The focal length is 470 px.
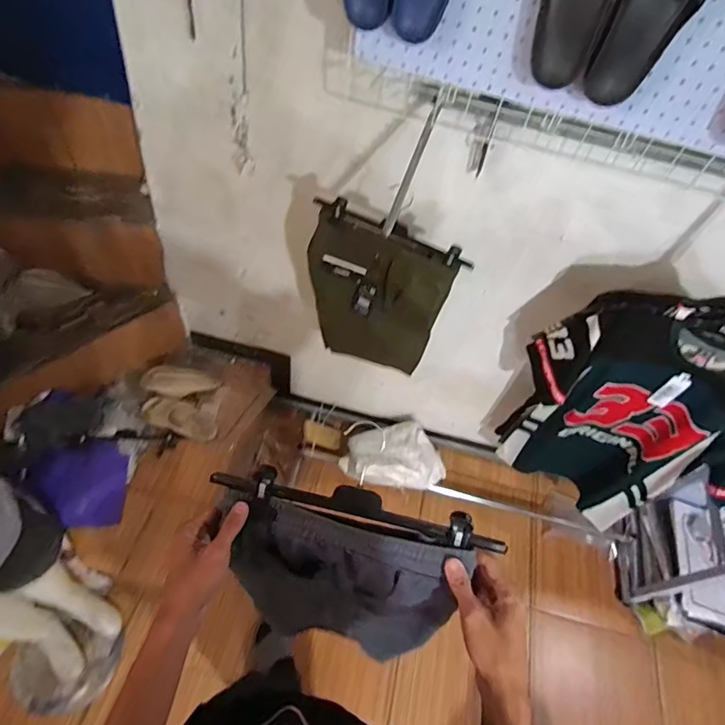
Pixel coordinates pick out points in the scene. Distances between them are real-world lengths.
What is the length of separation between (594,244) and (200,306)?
118.8cm

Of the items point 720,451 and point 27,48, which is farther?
point 27,48

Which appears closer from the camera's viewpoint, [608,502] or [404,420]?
[608,502]

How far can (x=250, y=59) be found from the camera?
3.298ft

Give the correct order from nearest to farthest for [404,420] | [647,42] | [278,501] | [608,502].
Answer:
[278,501], [647,42], [608,502], [404,420]

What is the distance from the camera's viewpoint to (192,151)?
1.156m

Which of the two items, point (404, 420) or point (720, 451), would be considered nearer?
point (720, 451)

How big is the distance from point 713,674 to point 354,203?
1.736 metres

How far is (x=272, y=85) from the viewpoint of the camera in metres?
1.036

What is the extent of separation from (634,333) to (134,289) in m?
1.401

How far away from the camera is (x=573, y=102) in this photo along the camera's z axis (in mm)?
758

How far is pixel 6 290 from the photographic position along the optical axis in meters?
1.343

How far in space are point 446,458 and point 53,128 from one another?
1.684 metres

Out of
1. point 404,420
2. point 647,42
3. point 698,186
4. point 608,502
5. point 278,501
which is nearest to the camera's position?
point 278,501

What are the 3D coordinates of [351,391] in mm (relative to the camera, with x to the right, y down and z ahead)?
(-41, 109, 1753)

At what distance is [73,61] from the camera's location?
61.34 inches

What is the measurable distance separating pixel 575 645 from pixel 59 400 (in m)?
1.734

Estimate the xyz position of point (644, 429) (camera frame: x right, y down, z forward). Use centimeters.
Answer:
(69.2, 16.4, 114.2)

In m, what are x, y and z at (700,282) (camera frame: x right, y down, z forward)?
(0.779, -0.185, 1.076)

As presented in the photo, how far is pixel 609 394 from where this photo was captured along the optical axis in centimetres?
112.1

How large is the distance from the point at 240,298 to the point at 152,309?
0.893 ft

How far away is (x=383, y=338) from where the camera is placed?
3.809 feet

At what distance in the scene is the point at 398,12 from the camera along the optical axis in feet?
2.254
